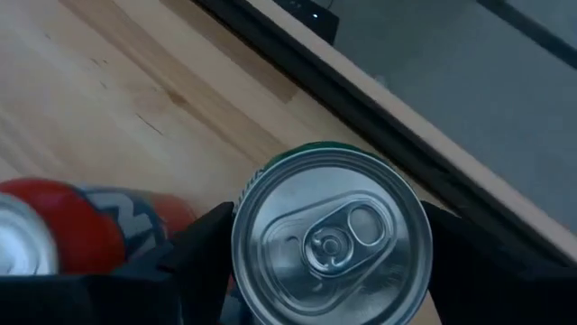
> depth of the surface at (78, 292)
3.6 cm
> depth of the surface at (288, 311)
7.6 cm
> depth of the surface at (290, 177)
8.3 cm
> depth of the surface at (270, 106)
22.4 cm
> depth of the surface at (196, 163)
21.7 cm
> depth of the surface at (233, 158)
21.7 cm
